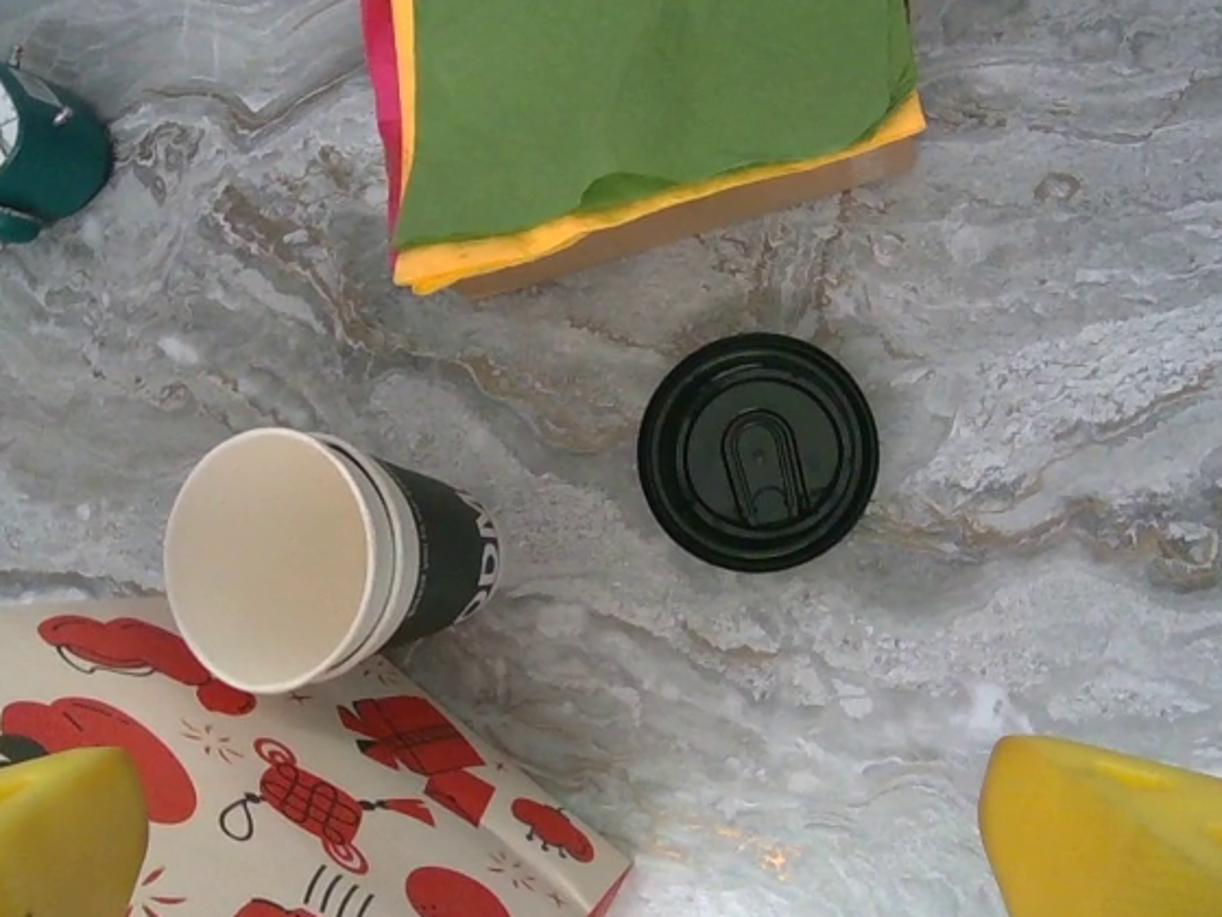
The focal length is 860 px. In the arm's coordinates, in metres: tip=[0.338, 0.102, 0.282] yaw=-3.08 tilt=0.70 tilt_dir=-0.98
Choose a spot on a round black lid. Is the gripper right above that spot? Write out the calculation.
Round black lid: pixel (758, 453)
Spot straight below the gripper: (829, 641)
Offset right in the image ≈ -0.021 m
Offset up in the image ≈ 0.073 m
Image right, in the arm's axes = (cos(yaw), sin(yaw)) = (cos(-3.08), sin(-3.08)) = (-0.998, -0.062)
Image up, in the arm's axes = (-sin(yaw), cos(yaw)) = (0.062, -0.998)
Move = offset right * image right + offset up * image up = -0.021 * (-0.998, -0.062) + 0.073 * (0.062, -0.998) = (0.025, -0.072) m
Goal = tip + move = (0.338, 0.102) + (0.025, -0.072) = (0.363, 0.030) m
Length of the move = sqrt(0.025^2 + (-0.072)^2) = 0.076 m
Lined up (within 0.02 m)? 0.076 >= 0.02, so no
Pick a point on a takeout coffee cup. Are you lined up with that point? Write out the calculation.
Takeout coffee cup: pixel (324, 562)
Spot straight below the gripper: (829, 641)
Offset right in the image ≈ -0.148 m
Offset up in the image ≈ 0.032 m
Image right, in the arm's axes = (cos(yaw), sin(yaw)) = (cos(-3.08), sin(-3.08)) = (-0.998, -0.062)
Image up, in the arm's axes = (-sin(yaw), cos(yaw)) = (0.062, -0.998)
Move = offset right * image right + offset up * image up = -0.148 * (-0.998, -0.062) + 0.032 * (0.062, -0.998) = (0.150, -0.023) m
Goal = tip + move = (0.338, 0.102) + (0.150, -0.023) = (0.488, 0.079) m
Length of the move = sqrt(0.150^2 + (-0.023)^2) = 0.152 m
Lined up (within 0.02 m)? 0.152 >= 0.02, so no
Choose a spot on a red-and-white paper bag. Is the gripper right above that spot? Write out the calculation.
Red-and-white paper bag: pixel (182, 808)
Spot straight below the gripper: (829, 641)
Offset right in the image ≈ -0.155 m
Offset up in the image ≈ -0.037 m
Image right, in the arm's axes = (cos(yaw), sin(yaw)) = (cos(-3.08), sin(-3.08)) = (-0.998, -0.062)
Image up, in the arm's axes = (-sin(yaw), cos(yaw)) = (0.062, -0.998)
Move = offset right * image right + offset up * image up = -0.155 * (-0.998, -0.062) + (-0.037) * (0.062, -0.998) = (0.152, 0.047) m
Goal = tip + move = (0.338, 0.102) + (0.152, 0.047) = (0.490, 0.149) m
Length of the move = sqrt(0.152^2 + 0.047^2) = 0.159 m
Lined up (within 0.02 m)? 0.159 >= 0.02, so no
